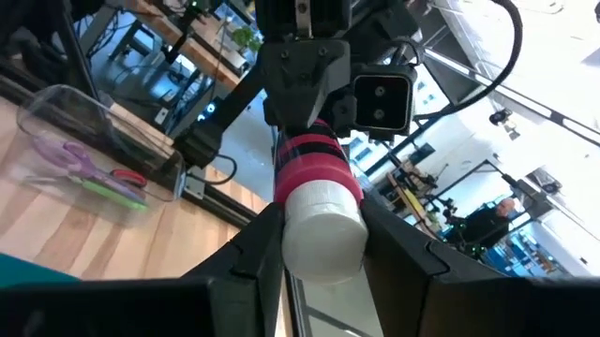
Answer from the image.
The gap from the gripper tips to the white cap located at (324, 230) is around 21 millimeters.
